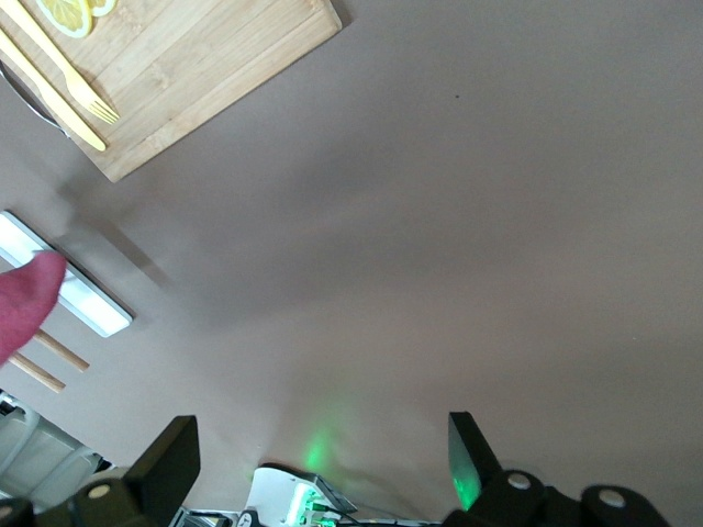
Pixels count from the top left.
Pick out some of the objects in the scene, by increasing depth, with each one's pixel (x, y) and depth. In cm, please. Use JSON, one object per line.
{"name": "wooden cutting board", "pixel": [167, 67], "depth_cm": 37.2}
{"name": "gold fork", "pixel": [77, 86], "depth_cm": 40.2}
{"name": "gold knife", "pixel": [49, 94], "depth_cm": 42.2}

